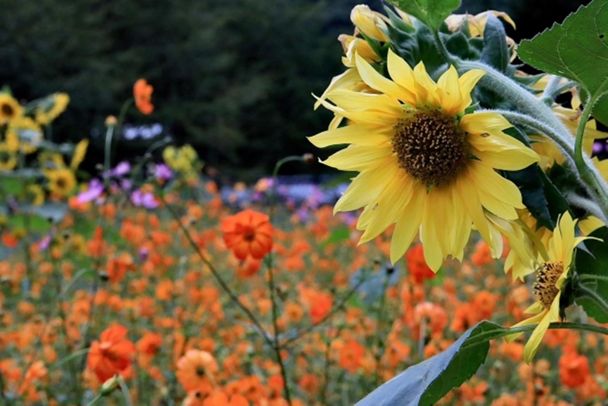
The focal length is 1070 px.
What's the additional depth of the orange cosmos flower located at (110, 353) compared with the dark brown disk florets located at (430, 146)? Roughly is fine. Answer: About 33 cm.
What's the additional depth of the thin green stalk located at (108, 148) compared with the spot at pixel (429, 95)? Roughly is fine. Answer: About 96 cm.
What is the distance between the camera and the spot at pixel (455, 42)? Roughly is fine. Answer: About 79 cm.
